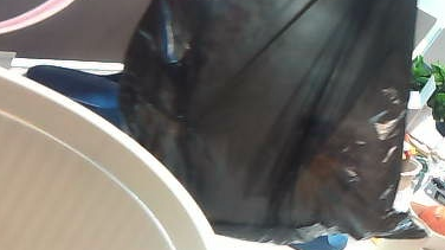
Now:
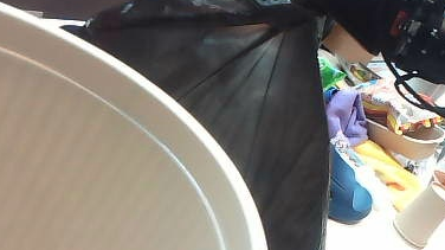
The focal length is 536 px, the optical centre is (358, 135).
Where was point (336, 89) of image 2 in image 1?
hidden
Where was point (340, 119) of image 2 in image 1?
hidden
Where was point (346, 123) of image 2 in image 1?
hidden
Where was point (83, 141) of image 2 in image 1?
[52, 189]
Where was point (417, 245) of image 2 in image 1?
out of view
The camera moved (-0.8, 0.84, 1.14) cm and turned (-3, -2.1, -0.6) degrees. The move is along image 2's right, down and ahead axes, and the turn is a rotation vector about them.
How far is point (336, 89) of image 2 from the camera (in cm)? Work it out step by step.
Same point in image 1: hidden, so can't triangulate
Depth by eye: about 103.9 cm
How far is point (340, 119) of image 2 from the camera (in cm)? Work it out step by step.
Same point in image 1: hidden, so can't triangulate
Depth by eye: about 102.6 cm
